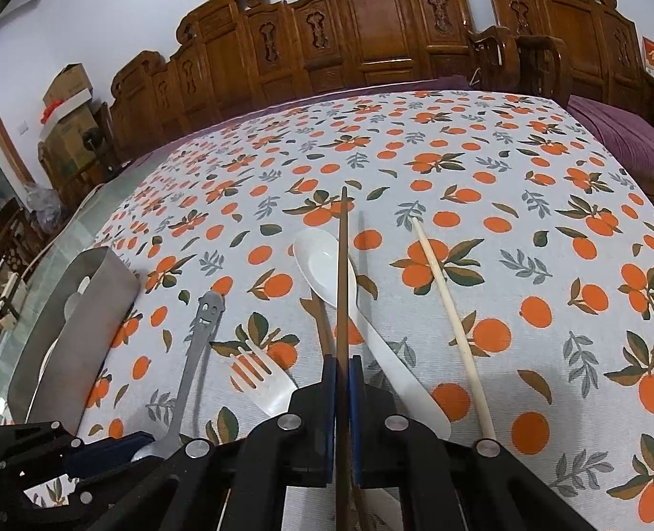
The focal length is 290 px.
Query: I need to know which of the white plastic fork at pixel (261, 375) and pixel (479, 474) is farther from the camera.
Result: the white plastic fork at pixel (261, 375)
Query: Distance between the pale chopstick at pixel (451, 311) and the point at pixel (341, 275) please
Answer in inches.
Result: 2.5 in
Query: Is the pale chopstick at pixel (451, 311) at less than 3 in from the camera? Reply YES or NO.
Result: NO
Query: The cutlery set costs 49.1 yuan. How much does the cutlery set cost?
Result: The cutlery set costs 49.1 yuan.
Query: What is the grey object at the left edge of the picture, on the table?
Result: It is an open grey box or tray.
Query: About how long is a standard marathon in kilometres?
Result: A standard marathon is about 42.2 kilometres long.
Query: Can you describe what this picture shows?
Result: A black gripper reaches over a table covered with an orange-fruit patterned cloth, where a white spoon, forks and chopsticks lie, with carved wooden seating behind.
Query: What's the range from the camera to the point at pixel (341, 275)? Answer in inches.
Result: 6.0 in
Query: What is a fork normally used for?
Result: A fork is normally used for picking up food and eating it.
